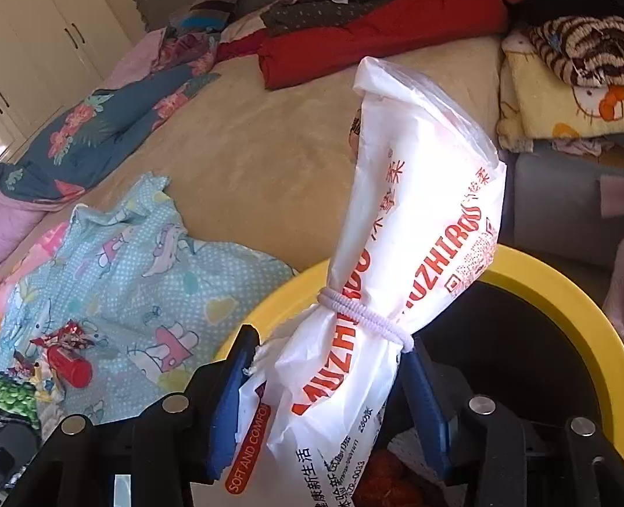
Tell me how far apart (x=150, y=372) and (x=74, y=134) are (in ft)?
2.980

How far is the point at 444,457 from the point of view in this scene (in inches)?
2.39

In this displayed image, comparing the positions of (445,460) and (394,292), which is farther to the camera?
(394,292)

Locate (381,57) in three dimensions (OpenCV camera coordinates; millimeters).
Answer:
(121, -350, 563)

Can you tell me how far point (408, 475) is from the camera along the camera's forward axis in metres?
0.322

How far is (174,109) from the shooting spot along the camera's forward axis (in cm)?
93.5

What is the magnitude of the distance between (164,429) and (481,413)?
6.8cm

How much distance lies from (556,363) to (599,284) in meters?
0.517

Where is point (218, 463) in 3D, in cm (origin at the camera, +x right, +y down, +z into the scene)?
(-2.0, 4.5, 6.5)

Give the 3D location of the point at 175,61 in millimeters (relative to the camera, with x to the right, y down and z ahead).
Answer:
(-489, -670, 1063)

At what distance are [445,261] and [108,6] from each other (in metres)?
3.383

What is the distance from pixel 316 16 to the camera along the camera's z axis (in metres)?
0.604

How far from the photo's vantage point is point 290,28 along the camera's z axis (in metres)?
0.627

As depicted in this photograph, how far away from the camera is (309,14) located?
0.608 m

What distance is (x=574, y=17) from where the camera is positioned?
335 millimetres

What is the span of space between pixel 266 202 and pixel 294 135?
0.477ft

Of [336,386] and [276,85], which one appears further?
[276,85]

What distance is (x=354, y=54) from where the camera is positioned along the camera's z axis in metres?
0.568

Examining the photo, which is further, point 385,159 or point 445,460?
point 385,159

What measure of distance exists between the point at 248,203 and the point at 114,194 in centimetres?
47.9

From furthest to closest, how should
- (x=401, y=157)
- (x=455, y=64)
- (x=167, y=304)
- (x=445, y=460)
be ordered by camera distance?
(x=455, y=64)
(x=167, y=304)
(x=401, y=157)
(x=445, y=460)

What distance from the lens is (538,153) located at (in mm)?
519

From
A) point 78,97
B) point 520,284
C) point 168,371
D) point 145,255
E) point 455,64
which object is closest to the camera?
point 520,284
